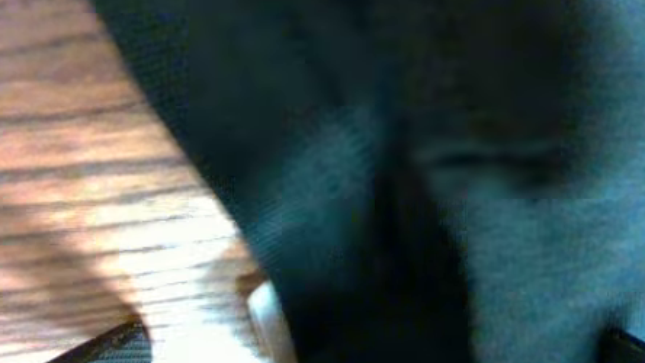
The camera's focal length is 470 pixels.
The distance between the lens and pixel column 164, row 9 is 69 millimetres.
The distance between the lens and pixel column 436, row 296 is 93 millimetres.
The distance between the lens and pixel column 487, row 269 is 86 millimetres.
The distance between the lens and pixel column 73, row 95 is 74 millimetres.
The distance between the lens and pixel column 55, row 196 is 83 millimetres.
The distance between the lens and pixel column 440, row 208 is 83 millimetres.
